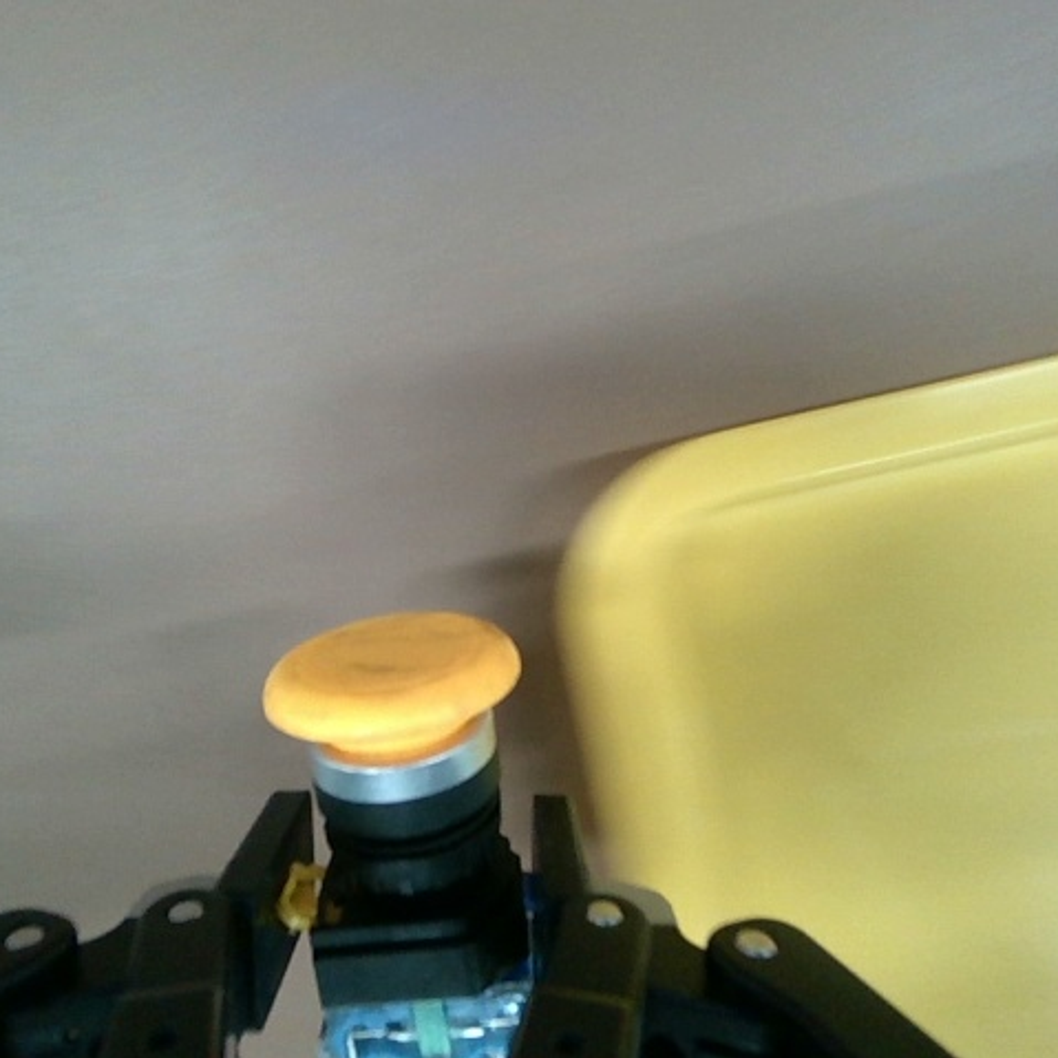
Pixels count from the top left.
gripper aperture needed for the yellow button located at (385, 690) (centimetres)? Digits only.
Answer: 3.9
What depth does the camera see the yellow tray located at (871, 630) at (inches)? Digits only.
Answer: 8.1
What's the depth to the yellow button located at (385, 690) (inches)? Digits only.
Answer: 5.1
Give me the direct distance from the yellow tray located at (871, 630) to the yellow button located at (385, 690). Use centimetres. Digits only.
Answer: 13.3
